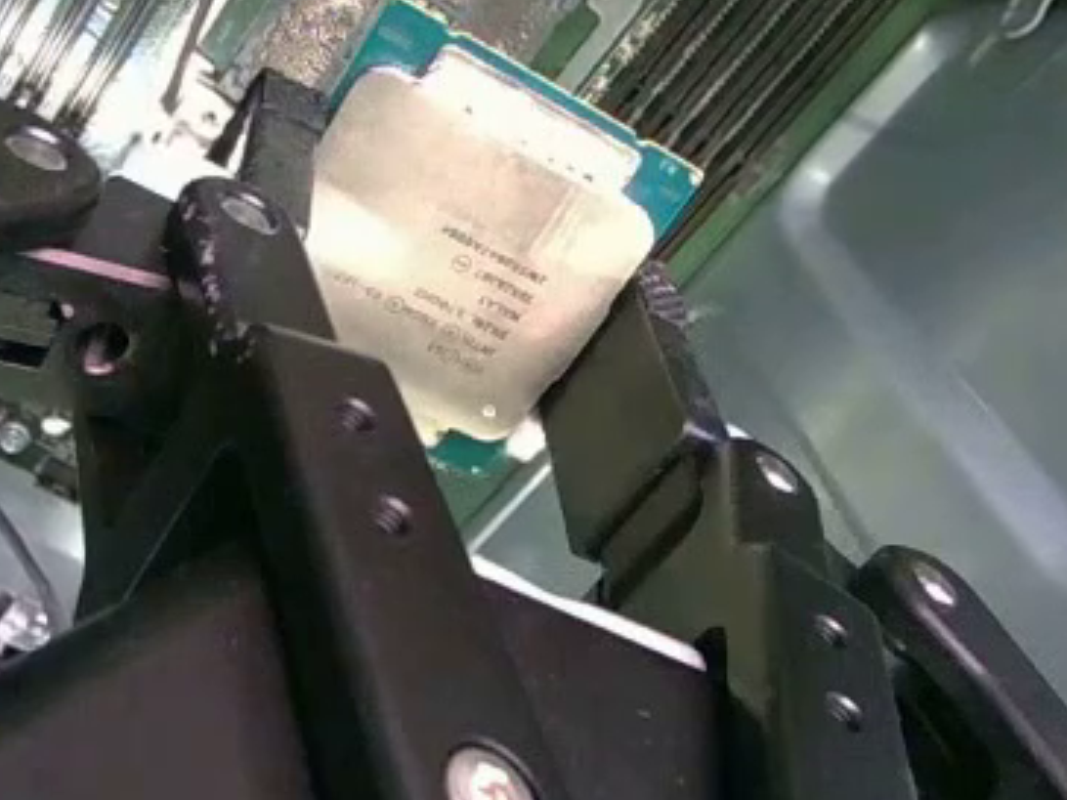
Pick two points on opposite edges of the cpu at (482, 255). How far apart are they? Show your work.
Actual span: about 4.2 cm
Edge pixels: (317, 155), (598, 325)
Span in the image = sqrt((598 - 317)^2 + (325 - 155)^2) = 328 px
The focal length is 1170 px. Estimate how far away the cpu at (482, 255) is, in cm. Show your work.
Depth = focal length * actual span / span in the image = 1170 * 4.2 / 328 = 15.0 cm
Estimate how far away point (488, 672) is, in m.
0.072
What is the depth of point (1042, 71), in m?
0.219
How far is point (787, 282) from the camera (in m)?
0.250
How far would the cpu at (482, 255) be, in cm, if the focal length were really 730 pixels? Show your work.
Depth = focal length * actual span / span in the image = 730 * 4.2 / 328 = 9.3 cm
